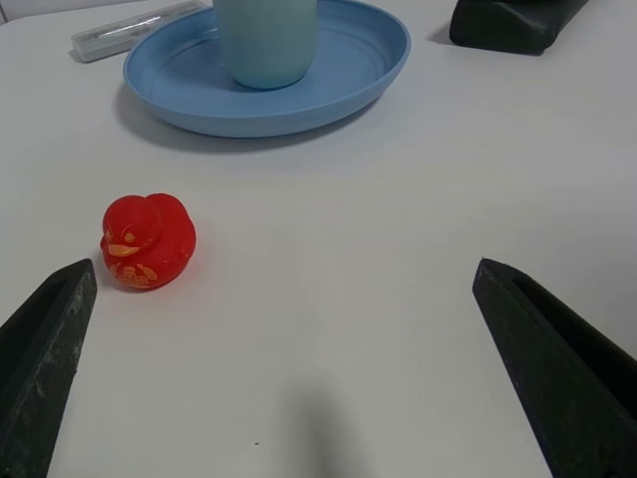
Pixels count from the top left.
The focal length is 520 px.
Would you mind estimating how wide the red toy duck near (148, 244) is? Roughly 44 millimetres
Say the depth of the plate near (180, 80). Roughly 392 millimetres
Can you tell me which is farther away, the cup near (265, 20) or the red toy duck near (148, 244)? The cup
Could you tell me how far apart the cup near (265, 20) and the red toy duck near (148, 244) really are? Roughly 185 millimetres
